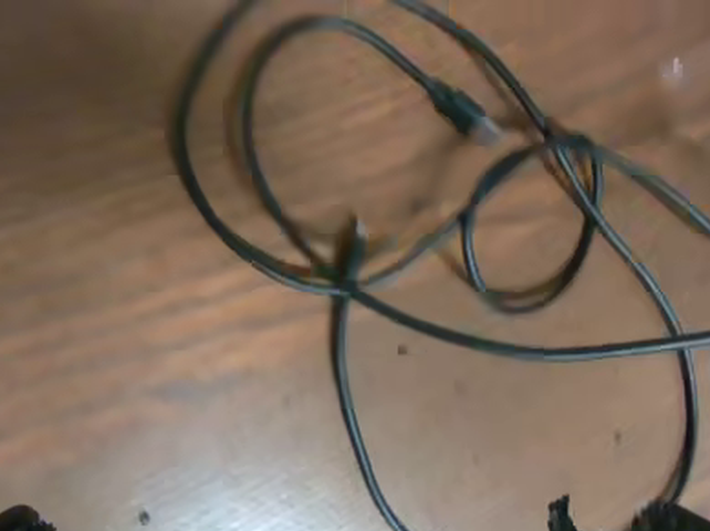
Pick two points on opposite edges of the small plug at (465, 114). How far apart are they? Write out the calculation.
True size ≈ 4.0 cm
Endpoints: (434, 84), (494, 143)
Apparent size = √((494 - 434)² + (143 - 84)²) = 84 px
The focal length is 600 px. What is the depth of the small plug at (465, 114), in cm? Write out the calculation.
Depth = focal length × true size / apparent size = 600 × 4.0 / 84 = 28.6 cm
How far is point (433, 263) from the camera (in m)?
0.274
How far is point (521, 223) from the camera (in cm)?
28.9
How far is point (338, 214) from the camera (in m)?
0.259
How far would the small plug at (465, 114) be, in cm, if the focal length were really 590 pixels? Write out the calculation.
Depth = focal length × true size / apparent size = 590 × 4.0 / 84 = 28.1 cm
